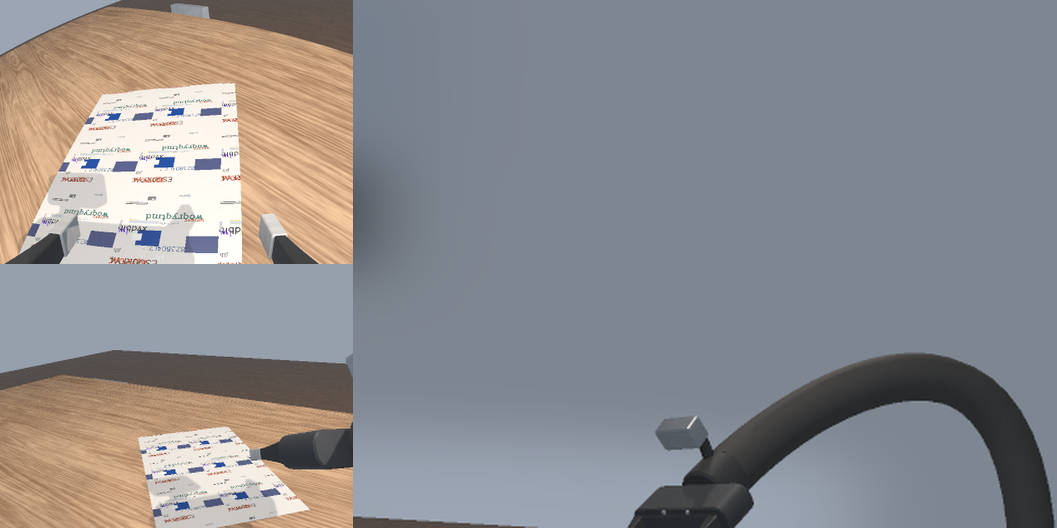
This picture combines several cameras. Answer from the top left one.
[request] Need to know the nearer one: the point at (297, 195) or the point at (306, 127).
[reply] the point at (297, 195)
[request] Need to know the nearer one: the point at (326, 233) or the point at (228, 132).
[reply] the point at (326, 233)
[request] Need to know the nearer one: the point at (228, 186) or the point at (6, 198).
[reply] the point at (228, 186)
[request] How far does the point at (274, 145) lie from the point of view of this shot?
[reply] 277 millimetres
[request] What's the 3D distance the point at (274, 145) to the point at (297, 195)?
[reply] 68 millimetres
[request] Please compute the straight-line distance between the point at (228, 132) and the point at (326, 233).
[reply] 156 millimetres
